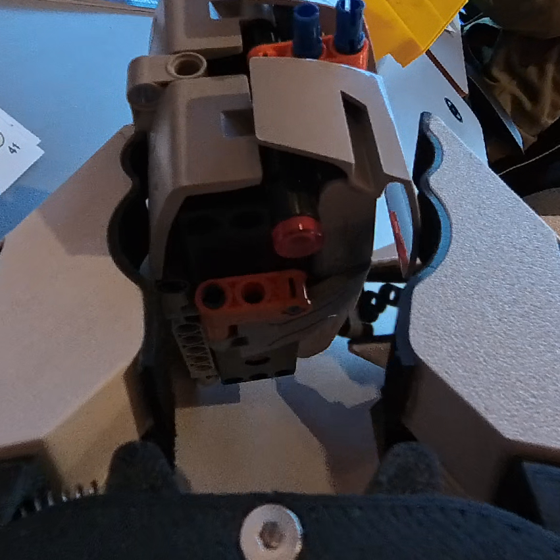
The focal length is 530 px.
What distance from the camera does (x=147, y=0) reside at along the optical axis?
0.794 ft

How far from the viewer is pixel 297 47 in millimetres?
90

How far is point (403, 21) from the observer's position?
39.7cm

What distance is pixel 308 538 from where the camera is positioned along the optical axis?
5.7cm

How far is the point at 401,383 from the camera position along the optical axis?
80 millimetres

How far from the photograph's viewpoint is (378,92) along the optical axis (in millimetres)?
90

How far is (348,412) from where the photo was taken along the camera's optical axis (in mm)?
233

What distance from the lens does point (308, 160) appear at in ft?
0.281

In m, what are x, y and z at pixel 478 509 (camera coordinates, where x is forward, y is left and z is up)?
(0.058, -0.019, -0.021)

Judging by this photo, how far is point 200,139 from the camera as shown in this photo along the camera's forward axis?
3.24 inches
